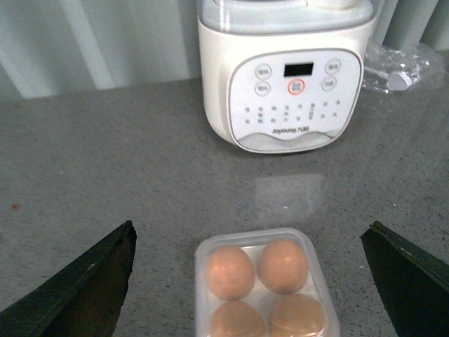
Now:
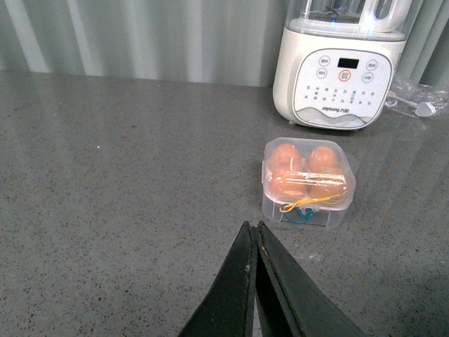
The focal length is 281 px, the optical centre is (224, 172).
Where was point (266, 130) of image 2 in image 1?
[205, 166]
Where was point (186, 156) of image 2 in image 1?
hidden
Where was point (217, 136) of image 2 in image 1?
[137, 199]
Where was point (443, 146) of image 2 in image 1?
[428, 141]
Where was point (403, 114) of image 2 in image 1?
[374, 91]
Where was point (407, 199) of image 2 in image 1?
hidden
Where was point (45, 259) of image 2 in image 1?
out of view
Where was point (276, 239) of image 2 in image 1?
on the gripper
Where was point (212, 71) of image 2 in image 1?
[123, 71]
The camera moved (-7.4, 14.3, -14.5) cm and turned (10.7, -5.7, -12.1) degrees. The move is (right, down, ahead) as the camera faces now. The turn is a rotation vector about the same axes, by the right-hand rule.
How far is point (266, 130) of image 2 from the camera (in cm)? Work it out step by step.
In image 1: (205, 166)
Lens distortion: small
Without the rotation = (205, 166) rotated by (-10.7, 5.7, 12.1) degrees = (229, 218)
Parallax in y = 218 - 130 = 88 px
Pixels from centre = 218 - 172 = 46 px
Depth = (focal length * move down - pixels from centre * move ahead) / parallax = (281 * 14.3 - 46 * (-14.5)) / 88 = (4018.3 - (-667)) / 88 = 4685.3 / 88 = 53.2 cm
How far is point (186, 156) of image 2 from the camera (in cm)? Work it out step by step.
In image 1: hidden, so can't triangulate
Depth by eye: about 43.5 cm
